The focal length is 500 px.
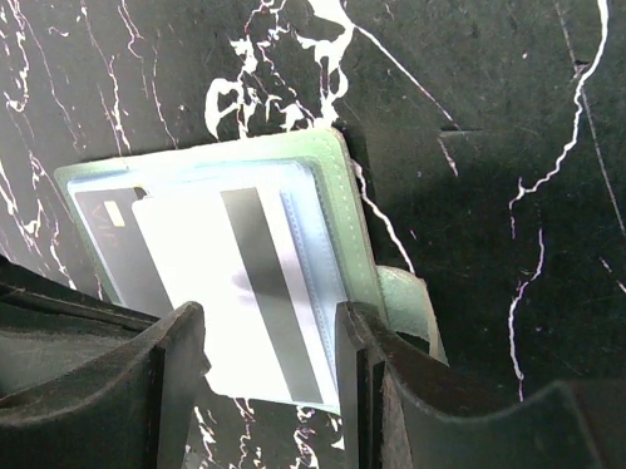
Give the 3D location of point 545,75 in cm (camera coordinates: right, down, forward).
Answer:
(4.5, -3.1, 9.8)

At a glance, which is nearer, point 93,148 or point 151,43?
point 151,43

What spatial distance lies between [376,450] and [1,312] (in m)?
0.128

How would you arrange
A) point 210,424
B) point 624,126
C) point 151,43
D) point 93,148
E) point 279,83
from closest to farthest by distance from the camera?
point 624,126 → point 279,83 → point 151,43 → point 93,148 → point 210,424

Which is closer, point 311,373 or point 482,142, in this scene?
point 482,142

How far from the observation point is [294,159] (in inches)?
5.44

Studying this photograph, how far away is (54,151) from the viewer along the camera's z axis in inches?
9.05

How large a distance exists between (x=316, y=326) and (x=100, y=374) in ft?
0.274

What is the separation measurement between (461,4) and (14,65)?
0.202 meters

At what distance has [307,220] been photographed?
142 mm

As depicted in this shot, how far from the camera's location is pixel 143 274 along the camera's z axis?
0.201 meters

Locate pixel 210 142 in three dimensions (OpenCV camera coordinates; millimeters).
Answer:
(-34, -30, 163)

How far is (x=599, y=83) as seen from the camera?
9.4 cm

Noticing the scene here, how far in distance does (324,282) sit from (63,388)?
0.277 feet

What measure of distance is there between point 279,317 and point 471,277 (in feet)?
0.216

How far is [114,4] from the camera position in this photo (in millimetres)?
162

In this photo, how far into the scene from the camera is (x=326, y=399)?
0.566 ft

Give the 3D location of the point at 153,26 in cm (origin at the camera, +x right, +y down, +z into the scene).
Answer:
(-5.0, -6.5, 15.6)

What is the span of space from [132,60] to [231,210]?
65mm

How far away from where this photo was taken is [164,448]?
0.096 metres

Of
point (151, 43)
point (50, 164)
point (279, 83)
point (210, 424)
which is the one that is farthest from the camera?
point (210, 424)

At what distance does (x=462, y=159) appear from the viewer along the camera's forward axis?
0.115m

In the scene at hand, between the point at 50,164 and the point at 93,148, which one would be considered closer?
the point at 93,148
